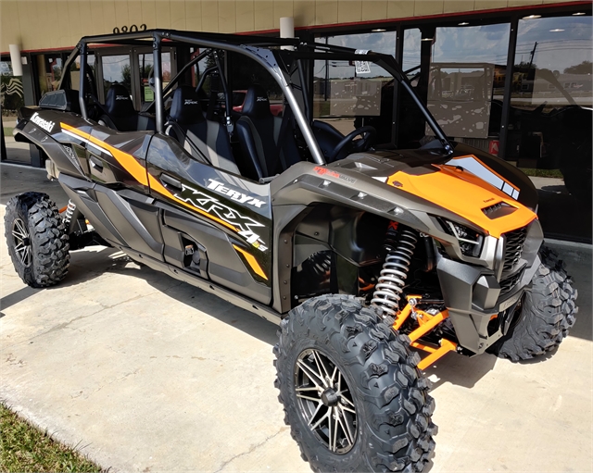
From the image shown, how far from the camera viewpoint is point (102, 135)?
13.5ft

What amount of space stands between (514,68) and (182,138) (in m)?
4.08

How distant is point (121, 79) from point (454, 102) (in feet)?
21.6

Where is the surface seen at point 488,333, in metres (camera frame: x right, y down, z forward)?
(0.95, 0.48, 2.76)

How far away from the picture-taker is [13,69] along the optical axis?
37.9 feet

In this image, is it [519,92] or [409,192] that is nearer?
[409,192]

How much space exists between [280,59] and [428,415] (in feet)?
6.32

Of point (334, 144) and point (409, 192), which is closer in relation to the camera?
point (409, 192)

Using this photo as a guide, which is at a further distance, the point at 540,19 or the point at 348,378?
the point at 540,19

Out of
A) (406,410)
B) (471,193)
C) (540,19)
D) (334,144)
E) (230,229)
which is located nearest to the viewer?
(406,410)

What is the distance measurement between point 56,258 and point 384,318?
3151 millimetres

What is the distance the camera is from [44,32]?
11078mm

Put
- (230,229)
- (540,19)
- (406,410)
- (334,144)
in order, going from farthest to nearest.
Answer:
(540,19), (334,144), (230,229), (406,410)

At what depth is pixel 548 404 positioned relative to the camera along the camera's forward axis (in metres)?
3.04

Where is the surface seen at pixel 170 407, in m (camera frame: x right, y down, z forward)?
(-0.68, 0.93, 3.03)

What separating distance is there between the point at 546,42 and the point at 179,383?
5.16 meters

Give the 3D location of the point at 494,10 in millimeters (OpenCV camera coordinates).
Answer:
(2116, -2418, 5980)

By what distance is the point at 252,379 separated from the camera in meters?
3.30

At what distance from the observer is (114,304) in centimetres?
444

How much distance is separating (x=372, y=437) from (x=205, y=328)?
2.02 meters

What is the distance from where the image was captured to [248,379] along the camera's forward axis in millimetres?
3312

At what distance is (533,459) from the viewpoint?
2.60m

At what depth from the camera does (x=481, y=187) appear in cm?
279
